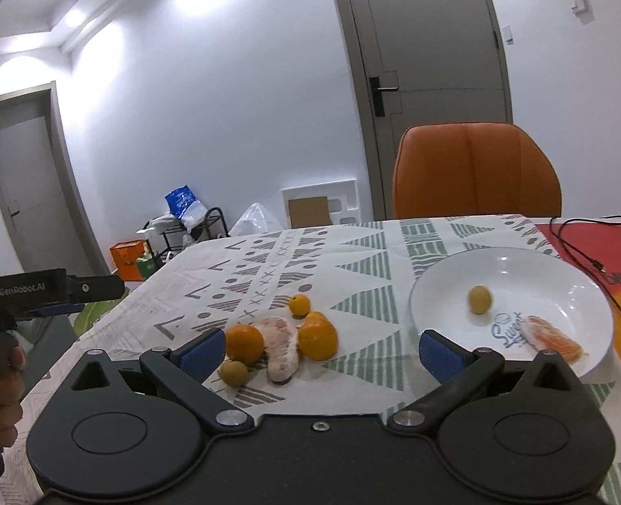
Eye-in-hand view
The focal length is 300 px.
Query: Find the distance between the orange chair at (476, 172) and the camera. (Unit: inches)
Result: 27 inches
Query: Give the depth of the white plate at (555, 271) relative to the camera. (Unit: inches)
Result: 10 inches
Query: Which is the more faraway one, the surface at (167, 154) or the small kumquat at (299, 304)?
Result: the surface at (167, 154)
Query: How do the surface at (417, 249) and the orange segment at (553, 340) compare, which is closer to the camera?
Result: the orange segment at (553, 340)
Query: Tell me the distance from the viewpoint to the small yellow-green fruit at (234, 373). (Unit: inches)
Result: 10 inches
Query: Looking at this photo, what's the depth of the peeled pomelo wedge at (281, 348)? (Unit: inches)
Result: 11 inches
Query: From where this photo was taken, how far away is the surface at (361, 23)? (Unit: inches)
Result: 51 inches
Query: Depth to the surface at (391, 211), please. (Unit: inches)
Result: 69 inches
